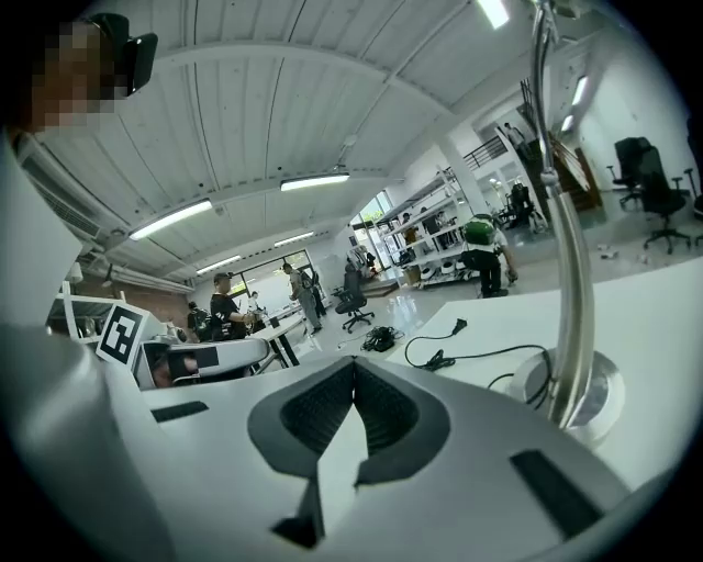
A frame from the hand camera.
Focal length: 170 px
1. How far is point (213, 235) from me, looking through this camera? No need to be exact.
about 274 centimetres
2. Between point (276, 183) and point (215, 225), how far is it? No need to be exact.
about 151 centimetres
3. How far does the camera sit from point (215, 225)? No need to be exact.
about 252 centimetres
